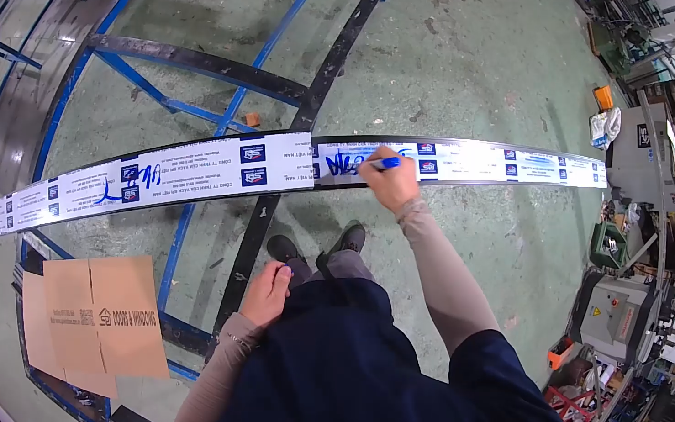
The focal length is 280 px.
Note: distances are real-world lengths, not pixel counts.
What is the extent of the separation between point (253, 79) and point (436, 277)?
0.54 metres

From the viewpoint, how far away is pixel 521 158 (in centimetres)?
61.4

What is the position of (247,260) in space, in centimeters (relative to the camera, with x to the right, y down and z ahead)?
(-18.5, 10.0, 55.3)

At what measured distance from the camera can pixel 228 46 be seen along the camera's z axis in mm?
1355

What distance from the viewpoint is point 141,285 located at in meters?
0.52

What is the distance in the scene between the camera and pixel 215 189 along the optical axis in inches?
17.52

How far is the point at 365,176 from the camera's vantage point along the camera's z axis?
0.46m

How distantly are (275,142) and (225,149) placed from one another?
8.9 cm

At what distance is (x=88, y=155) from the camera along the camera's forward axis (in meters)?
1.19

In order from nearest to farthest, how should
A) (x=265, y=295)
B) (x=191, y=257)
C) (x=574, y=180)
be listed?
(x=265, y=295) → (x=574, y=180) → (x=191, y=257)

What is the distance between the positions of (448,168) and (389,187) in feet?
0.69

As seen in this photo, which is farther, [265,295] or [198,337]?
[198,337]

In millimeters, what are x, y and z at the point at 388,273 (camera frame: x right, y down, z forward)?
(278, 337, 1473)

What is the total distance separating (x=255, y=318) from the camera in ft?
1.29

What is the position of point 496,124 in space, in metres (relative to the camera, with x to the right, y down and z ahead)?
(1.076, -0.608, 1.623)

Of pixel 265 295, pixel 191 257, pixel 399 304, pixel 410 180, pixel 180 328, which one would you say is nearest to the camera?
pixel 265 295

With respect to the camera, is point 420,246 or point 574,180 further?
point 574,180

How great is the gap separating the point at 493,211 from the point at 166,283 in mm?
1920

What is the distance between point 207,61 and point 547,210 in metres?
2.37

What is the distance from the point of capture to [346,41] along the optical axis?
1.917 feet

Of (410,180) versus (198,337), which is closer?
(410,180)

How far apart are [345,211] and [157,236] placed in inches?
40.45

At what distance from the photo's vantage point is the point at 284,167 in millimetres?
463
